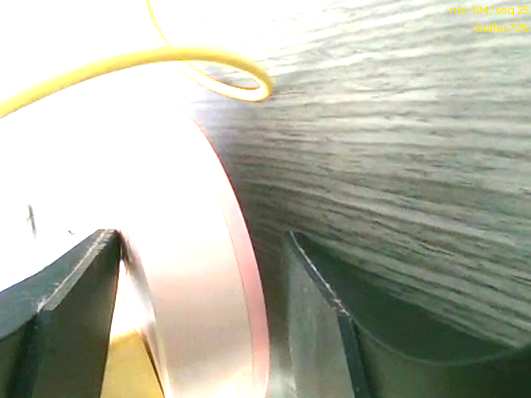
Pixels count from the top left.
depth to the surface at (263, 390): 140 millimetres
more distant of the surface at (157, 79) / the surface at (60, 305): The surface at (157, 79)
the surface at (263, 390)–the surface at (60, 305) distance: 71 millimetres
